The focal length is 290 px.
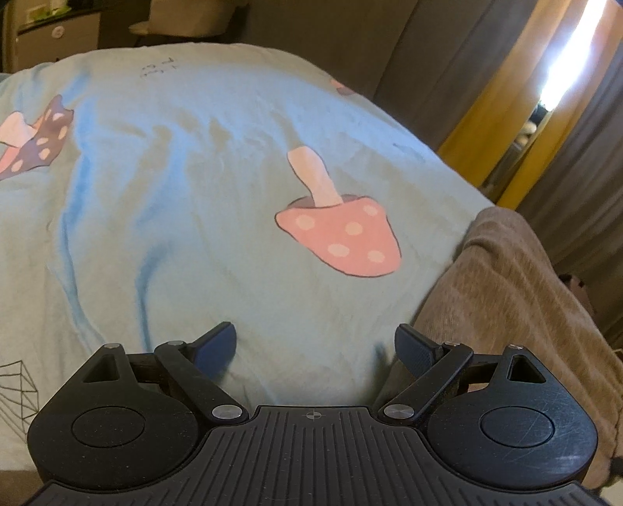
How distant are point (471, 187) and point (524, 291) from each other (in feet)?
1.066

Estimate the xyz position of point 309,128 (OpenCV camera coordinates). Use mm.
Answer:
(-2, -162, 343)

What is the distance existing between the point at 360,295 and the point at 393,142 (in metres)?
0.330

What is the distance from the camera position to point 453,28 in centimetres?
71.8

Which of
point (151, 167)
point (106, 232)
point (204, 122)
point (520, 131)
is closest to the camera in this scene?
point (106, 232)

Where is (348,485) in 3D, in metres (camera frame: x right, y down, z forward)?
(0.007, 0.041, 0.040)

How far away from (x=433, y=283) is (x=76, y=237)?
0.286 metres

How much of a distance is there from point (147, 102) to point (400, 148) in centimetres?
37.4

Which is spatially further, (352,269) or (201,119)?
(201,119)

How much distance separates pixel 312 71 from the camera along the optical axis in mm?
534

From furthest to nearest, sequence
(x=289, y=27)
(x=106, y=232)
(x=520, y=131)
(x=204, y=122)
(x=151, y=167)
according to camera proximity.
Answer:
(x=289, y=27) > (x=520, y=131) > (x=204, y=122) > (x=151, y=167) > (x=106, y=232)

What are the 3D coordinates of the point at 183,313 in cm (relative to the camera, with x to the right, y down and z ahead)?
(-7.5, 3.3, 15.9)

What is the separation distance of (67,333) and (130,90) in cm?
32.1

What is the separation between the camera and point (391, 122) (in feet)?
1.685

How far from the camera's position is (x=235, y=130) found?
29.0 centimetres

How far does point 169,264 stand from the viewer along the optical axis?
0.174m

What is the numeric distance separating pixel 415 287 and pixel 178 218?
7.72 inches

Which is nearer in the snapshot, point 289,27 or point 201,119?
point 201,119

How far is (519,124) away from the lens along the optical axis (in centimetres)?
78.7

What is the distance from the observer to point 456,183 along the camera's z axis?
44.0cm

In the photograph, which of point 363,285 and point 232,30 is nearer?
point 363,285

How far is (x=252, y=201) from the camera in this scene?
235 mm

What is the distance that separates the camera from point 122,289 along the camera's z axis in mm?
145
